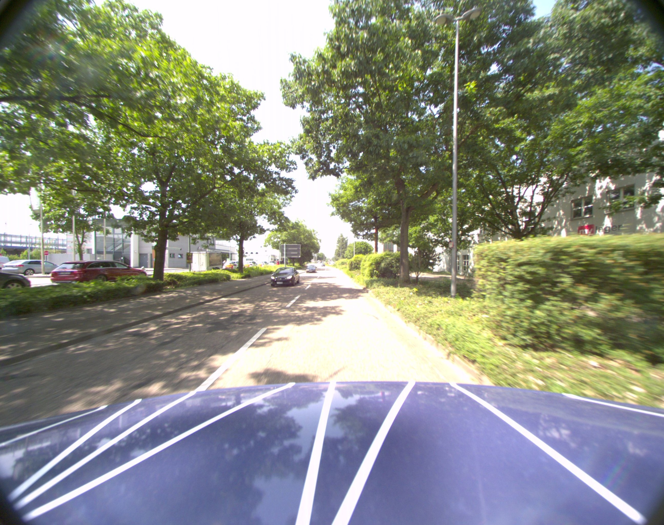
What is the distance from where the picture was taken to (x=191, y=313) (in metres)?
8.30

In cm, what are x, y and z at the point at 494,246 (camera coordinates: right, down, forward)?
(2440, -278, 3526)

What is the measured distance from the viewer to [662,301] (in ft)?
8.11

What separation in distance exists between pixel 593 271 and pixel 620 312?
545mm

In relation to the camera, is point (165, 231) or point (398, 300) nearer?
point (398, 300)

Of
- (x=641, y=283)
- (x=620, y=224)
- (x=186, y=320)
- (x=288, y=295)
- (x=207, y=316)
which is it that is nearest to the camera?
(x=641, y=283)

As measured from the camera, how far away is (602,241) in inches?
836

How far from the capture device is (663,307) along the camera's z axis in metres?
2.41

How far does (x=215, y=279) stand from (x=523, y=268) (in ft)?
57.1

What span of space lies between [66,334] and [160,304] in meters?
3.75

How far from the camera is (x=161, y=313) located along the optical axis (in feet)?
25.8

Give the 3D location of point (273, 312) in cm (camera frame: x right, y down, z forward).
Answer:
(-208, 167, 817)

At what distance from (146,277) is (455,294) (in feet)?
54.9

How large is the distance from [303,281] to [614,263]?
21.0m

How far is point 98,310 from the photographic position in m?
7.82

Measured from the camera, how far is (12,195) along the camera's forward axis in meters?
11.9

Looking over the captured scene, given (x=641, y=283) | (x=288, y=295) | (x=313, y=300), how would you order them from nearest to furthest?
(x=641, y=283)
(x=313, y=300)
(x=288, y=295)

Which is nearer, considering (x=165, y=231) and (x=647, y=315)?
(x=647, y=315)

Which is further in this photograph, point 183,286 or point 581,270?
point 183,286

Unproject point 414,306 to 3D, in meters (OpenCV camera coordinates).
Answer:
(2.48, 1.27, 7.16)

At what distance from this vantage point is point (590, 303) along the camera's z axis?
2.71 meters

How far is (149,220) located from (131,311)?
6.91m

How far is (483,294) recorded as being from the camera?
3.57 meters
